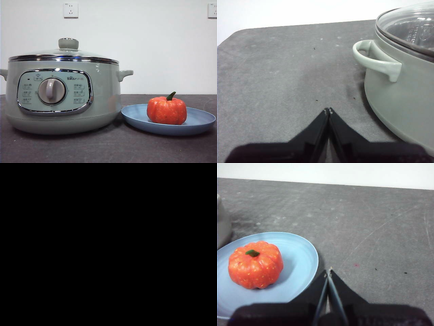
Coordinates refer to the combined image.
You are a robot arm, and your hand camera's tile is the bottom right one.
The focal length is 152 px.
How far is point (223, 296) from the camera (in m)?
0.239
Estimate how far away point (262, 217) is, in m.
0.460
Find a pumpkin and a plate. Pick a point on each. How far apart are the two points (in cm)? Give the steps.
Pumpkin: pixel (255, 264), depth ≈ 22.5 cm
Plate: pixel (299, 259), depth ≈ 30.7 cm
Offset in the image plane ≈ 4.9 cm
Depth offset = 30.7 − 22.5 = 8.2 cm
Total distance = √(offset in the image plane² + depth offset²) = √(4.9² + 8.2²) = 9.6 cm
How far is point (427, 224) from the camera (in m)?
0.425
